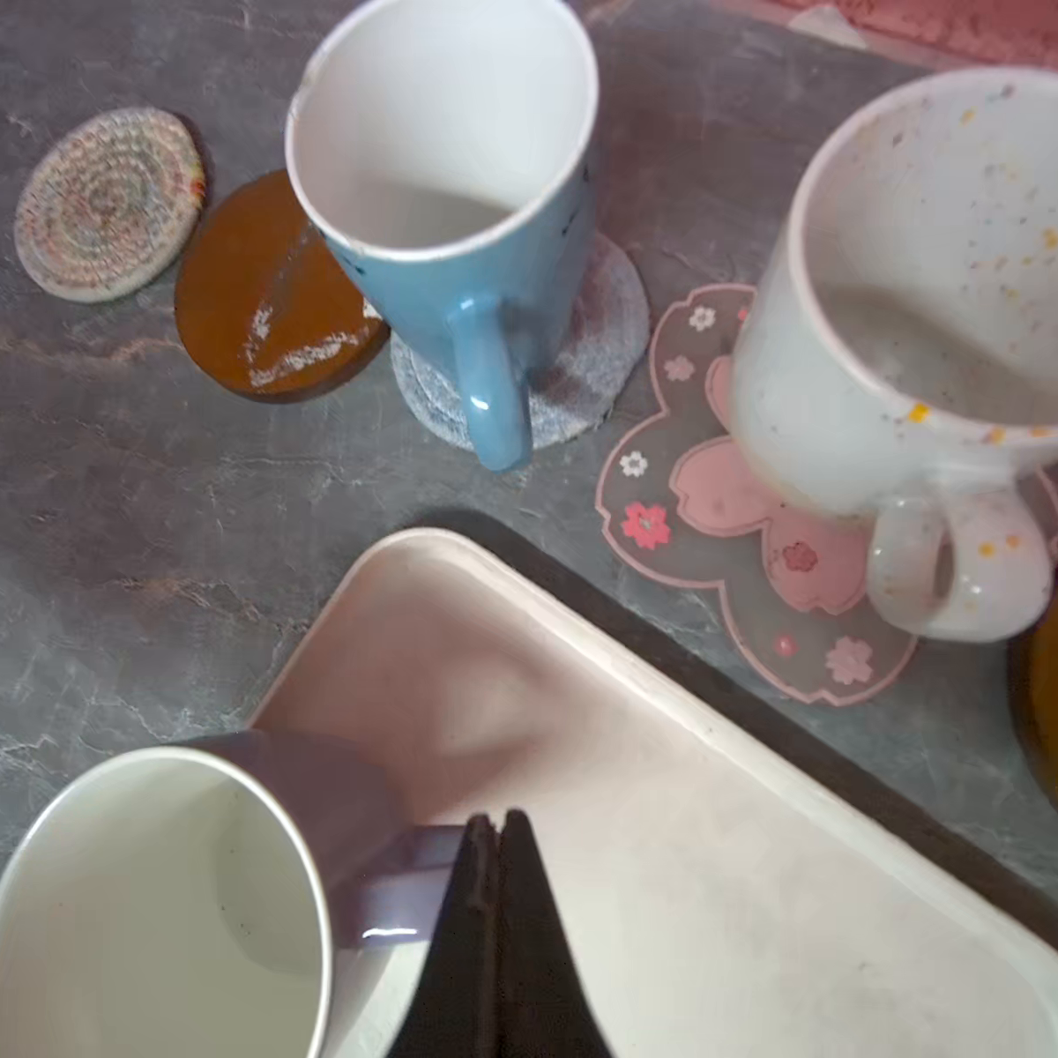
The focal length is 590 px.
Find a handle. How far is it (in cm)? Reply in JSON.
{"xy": [994, 597], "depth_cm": 12.4}
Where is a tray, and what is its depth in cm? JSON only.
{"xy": [765, 931], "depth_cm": 18.8}
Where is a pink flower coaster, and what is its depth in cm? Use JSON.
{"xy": [695, 523], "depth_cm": 22.2}
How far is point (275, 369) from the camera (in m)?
0.257
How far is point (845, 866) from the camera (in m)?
0.189
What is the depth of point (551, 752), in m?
0.211
